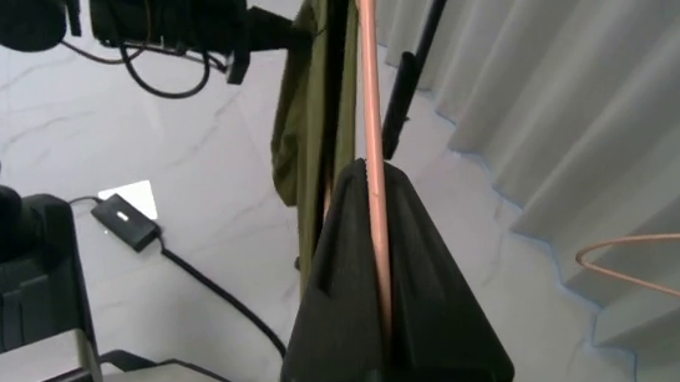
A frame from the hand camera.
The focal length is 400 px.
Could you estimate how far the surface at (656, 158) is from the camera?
98.0 centimeters
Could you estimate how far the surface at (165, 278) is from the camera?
115.8 centimeters
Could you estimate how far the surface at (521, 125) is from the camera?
133.2 centimeters
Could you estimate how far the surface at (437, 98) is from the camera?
166.5 centimeters
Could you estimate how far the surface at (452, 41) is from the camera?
150.4 centimeters
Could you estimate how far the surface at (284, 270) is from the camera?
124.1 centimeters
